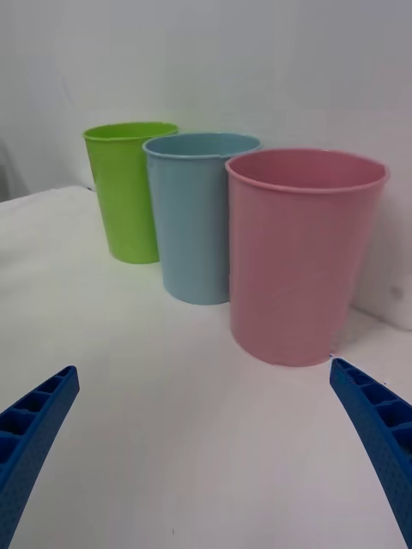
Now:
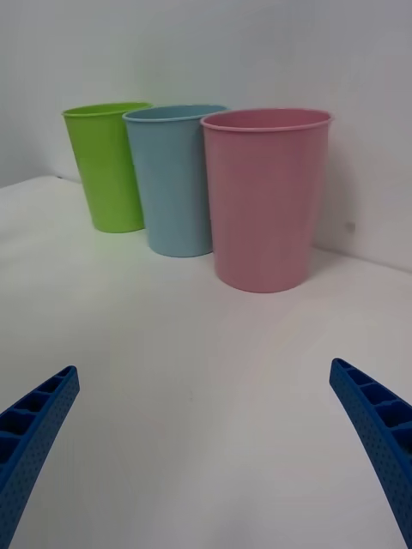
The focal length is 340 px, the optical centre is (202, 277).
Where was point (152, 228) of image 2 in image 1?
[167, 268]
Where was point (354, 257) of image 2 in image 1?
[397, 327]
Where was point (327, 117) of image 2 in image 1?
[381, 172]
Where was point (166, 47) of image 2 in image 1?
[202, 67]
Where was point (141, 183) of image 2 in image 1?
[157, 220]
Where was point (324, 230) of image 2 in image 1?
[363, 290]
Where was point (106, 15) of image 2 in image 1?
[142, 29]
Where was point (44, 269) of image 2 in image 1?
[47, 302]
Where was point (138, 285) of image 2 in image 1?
[143, 336]
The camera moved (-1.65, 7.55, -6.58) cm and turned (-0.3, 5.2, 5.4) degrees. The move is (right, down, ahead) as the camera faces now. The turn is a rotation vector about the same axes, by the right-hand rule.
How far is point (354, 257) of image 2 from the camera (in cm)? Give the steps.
In image 1: (397, 327)
Lens distortion: small
With the camera's turn undone = (397, 327) rotated by (0.3, -5.2, -5.4) degrees = (361, 307)
Disparity in y = 307 - 257 = 50 px
Pixels from centre = 307 - 277 = 30 px
Depth = (focal length * move down - pixels from centre * move ahead) / disparity = (340 * 7.55 - 30 * (-6.58)) / 50 = (2567 - (-197.4)) / 50 = 2764.4 / 50 = 55.3 cm
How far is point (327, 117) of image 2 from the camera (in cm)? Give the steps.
In image 1: (381, 172)
Lens distortion: small
With the camera's turn undone = (381, 172) rotated by (0.3, -5.2, -5.4) degrees = (333, 160)
Disparity in y = 160 - 117 = 43 px
Pixels from centre = 160 - 277 = -117 px
Depth = (focal length * move down - pixels from centre * move ahead) / disparity = (340 * 7.55 - (-117) * (-6.58)) / 43 = (2567 - 769.86) / 43 = 1797.14 / 43 = 41.8 cm
